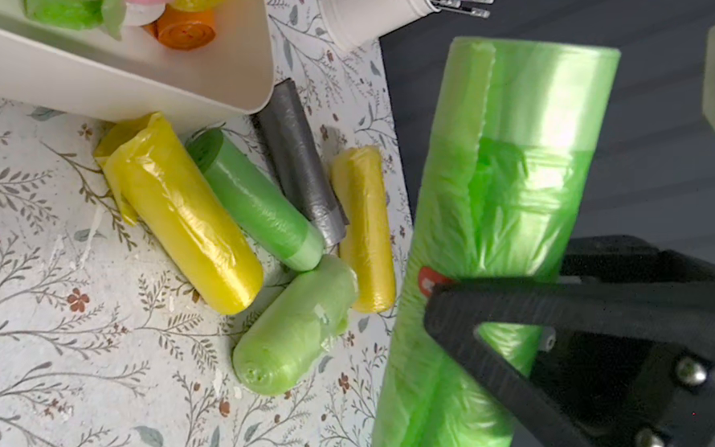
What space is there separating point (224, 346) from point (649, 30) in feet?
1.958

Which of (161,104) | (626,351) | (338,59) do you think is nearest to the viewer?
(626,351)

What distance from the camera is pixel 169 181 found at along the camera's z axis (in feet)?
1.023

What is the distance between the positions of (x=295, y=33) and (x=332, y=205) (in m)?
0.201

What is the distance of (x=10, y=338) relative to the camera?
0.243 metres

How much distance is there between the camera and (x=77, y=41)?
1.030 ft

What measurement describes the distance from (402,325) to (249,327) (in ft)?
0.838

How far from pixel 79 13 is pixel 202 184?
0.123 meters

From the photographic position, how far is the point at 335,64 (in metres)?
0.663

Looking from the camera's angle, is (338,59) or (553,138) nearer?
(553,138)

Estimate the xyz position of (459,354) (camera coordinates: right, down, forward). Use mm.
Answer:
(27, 36, 171)

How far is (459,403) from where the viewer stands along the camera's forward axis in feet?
0.608

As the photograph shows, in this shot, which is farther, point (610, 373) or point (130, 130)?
point (130, 130)

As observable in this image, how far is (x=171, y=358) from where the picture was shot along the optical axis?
344mm

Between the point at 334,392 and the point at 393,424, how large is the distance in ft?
1.113

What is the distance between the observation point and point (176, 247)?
1.086 feet

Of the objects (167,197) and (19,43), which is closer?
(19,43)

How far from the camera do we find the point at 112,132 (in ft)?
1.062

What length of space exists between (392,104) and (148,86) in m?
0.602

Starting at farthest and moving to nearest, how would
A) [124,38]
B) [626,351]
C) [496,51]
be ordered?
[124,38] > [626,351] > [496,51]

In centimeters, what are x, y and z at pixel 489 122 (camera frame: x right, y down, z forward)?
(3.4, -2.6, 16.7)

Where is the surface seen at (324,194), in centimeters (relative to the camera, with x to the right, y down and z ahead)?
(-3.3, -2.5, 49.8)

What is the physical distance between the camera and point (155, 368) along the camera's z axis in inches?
12.97
